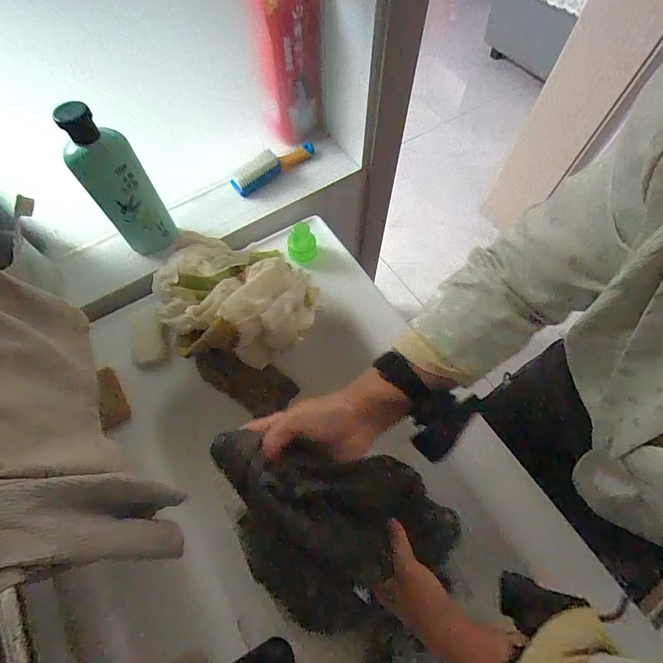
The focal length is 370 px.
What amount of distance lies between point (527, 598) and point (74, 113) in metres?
0.643

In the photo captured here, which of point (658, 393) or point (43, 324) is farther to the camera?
point (43, 324)

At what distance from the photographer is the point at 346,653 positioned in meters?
0.454

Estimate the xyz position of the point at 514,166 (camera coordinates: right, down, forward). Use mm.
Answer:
(652, -590, 1315)

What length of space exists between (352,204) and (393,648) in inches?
28.21

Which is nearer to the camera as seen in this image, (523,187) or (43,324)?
(43,324)

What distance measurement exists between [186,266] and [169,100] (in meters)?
0.312

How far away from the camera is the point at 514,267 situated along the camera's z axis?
1.036ft

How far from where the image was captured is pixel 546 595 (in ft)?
1.062

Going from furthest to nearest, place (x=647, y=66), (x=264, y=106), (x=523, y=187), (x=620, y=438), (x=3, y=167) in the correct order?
(x=523, y=187) → (x=647, y=66) → (x=3, y=167) → (x=264, y=106) → (x=620, y=438)

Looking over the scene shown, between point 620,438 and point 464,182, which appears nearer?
point 620,438

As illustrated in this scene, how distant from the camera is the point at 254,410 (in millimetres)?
546

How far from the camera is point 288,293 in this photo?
1.536ft

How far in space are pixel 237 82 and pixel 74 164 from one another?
261 mm

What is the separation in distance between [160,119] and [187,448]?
533 mm

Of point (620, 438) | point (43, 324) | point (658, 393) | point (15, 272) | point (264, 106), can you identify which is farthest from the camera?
point (264, 106)

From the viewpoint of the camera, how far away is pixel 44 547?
208 millimetres

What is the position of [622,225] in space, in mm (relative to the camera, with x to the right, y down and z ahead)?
(173, -63, 219)

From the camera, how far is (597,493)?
1.471 feet

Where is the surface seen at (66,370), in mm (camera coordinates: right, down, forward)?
(-235, 35, 327)

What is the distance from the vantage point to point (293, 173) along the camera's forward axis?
0.619 meters

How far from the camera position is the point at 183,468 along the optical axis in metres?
0.496

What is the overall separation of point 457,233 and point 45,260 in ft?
4.891
